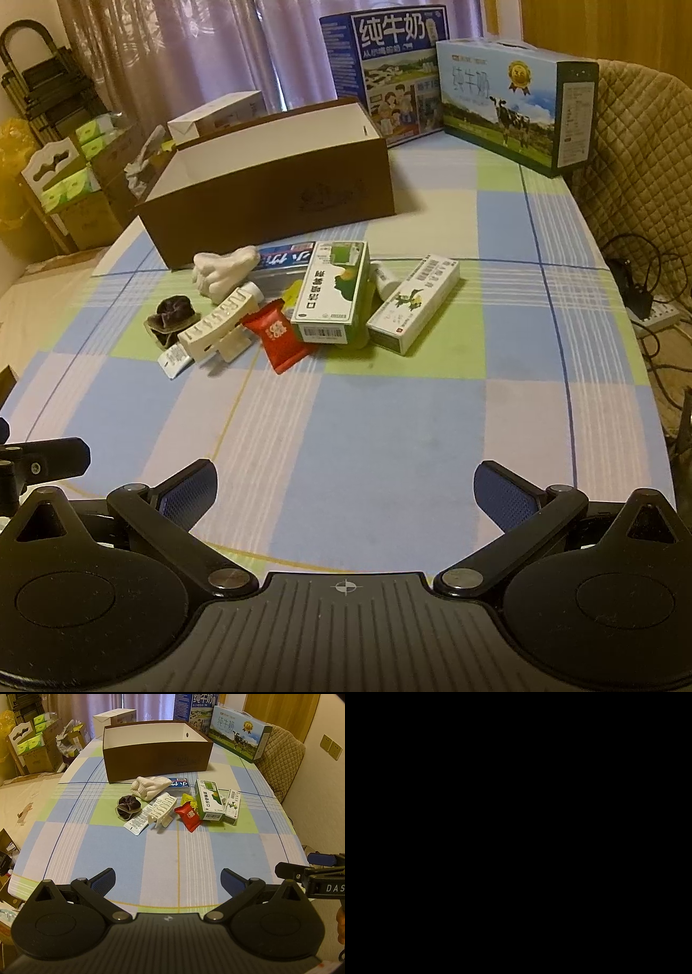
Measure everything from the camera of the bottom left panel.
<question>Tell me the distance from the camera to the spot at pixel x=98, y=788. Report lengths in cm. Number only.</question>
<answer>44.5</answer>
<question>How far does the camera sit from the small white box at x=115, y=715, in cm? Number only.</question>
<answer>55.3</answer>
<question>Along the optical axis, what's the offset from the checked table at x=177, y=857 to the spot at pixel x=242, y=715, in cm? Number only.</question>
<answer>19.1</answer>
